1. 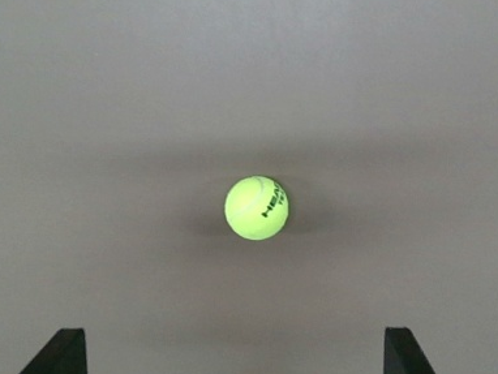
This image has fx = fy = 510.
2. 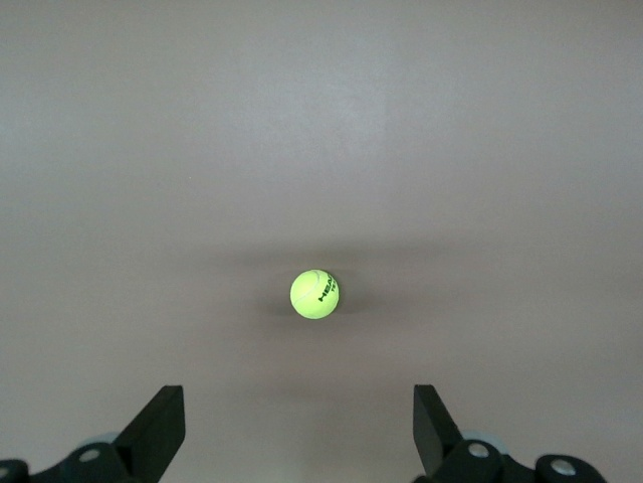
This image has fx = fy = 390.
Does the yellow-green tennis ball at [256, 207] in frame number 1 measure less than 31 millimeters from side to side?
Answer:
no
